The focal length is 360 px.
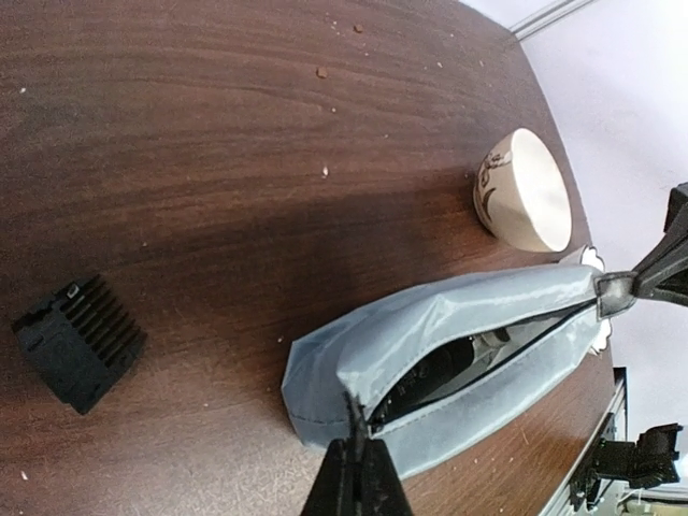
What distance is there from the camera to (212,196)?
188 mm

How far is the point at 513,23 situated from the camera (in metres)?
0.540

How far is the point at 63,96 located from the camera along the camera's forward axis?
141 mm

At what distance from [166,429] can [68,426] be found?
0.051 m

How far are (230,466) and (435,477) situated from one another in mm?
163

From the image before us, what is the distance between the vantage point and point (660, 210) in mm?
470

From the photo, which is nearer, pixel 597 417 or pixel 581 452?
pixel 581 452

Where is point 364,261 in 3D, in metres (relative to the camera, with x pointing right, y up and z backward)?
(0.008, 0.005, -0.241)

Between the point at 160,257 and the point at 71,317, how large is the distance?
5.6cm

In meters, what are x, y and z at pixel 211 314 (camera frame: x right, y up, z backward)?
(-0.074, -0.024, -0.178)

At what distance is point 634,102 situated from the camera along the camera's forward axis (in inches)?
18.12

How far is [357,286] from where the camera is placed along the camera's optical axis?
0.234 meters

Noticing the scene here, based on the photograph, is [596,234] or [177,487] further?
[596,234]

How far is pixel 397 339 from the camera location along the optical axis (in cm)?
13.2

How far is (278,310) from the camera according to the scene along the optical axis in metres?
0.200

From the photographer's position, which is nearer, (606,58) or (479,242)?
(479,242)

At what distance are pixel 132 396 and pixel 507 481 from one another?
0.341 metres

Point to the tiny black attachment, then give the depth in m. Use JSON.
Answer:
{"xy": [79, 342], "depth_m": 0.129}
